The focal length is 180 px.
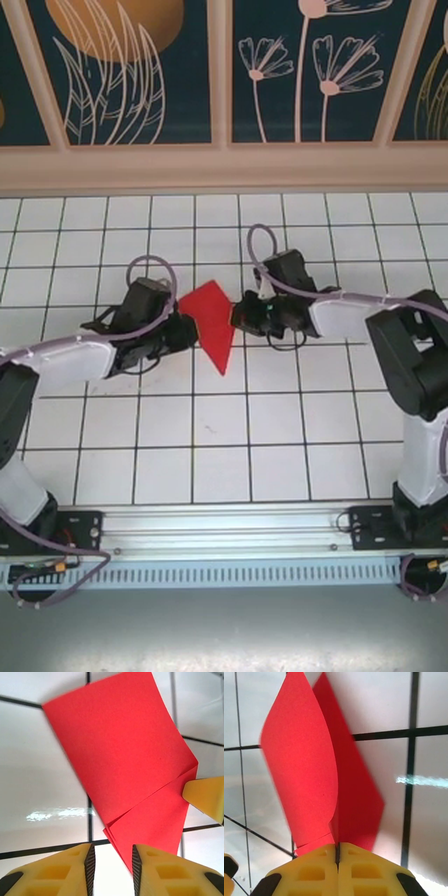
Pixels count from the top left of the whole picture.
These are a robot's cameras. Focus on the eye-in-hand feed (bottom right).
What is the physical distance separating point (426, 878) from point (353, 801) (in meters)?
0.053

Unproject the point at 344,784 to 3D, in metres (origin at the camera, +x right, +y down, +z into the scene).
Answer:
(0.005, 0.000, 0.108)

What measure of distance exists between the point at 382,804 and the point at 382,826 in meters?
0.013

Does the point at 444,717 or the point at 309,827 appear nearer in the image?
the point at 444,717

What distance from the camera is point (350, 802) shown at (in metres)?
0.107

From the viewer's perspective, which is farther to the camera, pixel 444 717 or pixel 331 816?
pixel 331 816

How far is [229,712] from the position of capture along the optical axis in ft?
0.754

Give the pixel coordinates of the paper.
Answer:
(302, 765)

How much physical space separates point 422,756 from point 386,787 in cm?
2.4

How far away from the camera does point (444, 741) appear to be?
0.262ft

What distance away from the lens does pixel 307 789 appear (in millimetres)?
130

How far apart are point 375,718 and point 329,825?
70 millimetres

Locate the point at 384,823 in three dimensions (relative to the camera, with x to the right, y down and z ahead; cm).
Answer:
(2.7, 2.2, 10.3)

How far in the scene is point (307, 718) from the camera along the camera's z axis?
0.120m

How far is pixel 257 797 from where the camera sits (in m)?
0.202

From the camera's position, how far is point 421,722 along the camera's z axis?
8.5cm

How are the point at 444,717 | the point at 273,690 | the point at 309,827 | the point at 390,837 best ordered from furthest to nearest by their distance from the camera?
the point at 273,690, the point at 309,827, the point at 390,837, the point at 444,717

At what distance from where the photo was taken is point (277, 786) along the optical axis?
0.510 feet
